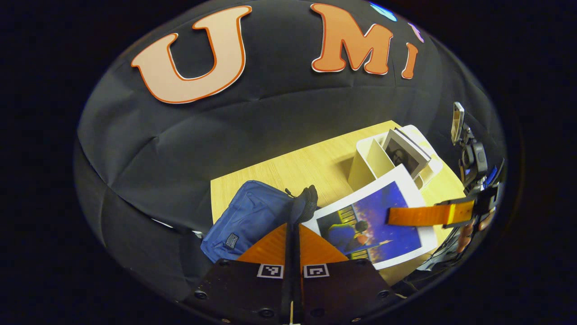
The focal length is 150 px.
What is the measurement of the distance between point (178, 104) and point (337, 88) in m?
0.516

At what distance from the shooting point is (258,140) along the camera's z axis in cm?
52.6

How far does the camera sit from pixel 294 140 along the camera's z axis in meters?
0.592

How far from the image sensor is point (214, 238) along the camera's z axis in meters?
0.324

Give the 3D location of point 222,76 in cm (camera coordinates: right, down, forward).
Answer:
(-16.3, -25.1, 27.1)

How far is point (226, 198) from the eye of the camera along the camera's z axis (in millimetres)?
537

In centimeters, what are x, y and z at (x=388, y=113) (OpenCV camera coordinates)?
(61.2, -35.0, 66.4)

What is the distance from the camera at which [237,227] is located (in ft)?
1.134

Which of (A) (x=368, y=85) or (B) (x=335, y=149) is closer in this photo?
(A) (x=368, y=85)

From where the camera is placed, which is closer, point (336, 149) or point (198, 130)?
point (198, 130)

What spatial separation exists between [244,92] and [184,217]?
70.8 cm

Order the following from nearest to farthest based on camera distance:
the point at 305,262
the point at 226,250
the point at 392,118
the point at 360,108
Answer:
the point at 305,262 → the point at 226,250 → the point at 360,108 → the point at 392,118

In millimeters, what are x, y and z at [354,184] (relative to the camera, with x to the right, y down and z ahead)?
(245, 80, 483)

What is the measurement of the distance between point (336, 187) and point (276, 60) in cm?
51.7

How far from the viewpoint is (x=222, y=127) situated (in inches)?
16.46

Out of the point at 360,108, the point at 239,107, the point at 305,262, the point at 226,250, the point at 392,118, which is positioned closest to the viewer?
the point at 305,262

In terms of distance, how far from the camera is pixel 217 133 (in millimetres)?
430

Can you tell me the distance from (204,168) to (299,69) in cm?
53.4

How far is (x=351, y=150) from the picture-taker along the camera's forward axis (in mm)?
630

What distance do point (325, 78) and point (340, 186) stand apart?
17.36 inches

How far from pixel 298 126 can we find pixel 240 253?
0.518 metres

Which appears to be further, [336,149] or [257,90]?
[336,149]

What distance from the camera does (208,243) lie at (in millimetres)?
307
